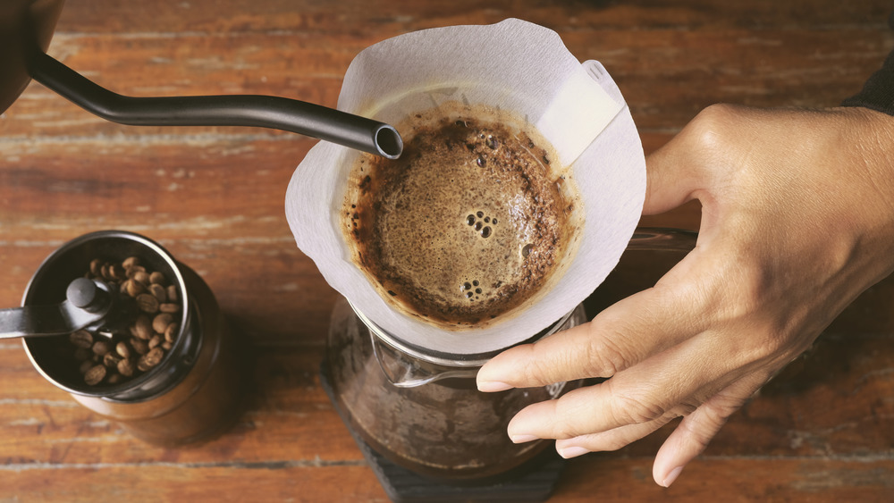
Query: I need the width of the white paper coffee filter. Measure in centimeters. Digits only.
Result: 12.0
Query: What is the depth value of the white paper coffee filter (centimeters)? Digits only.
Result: 31.0
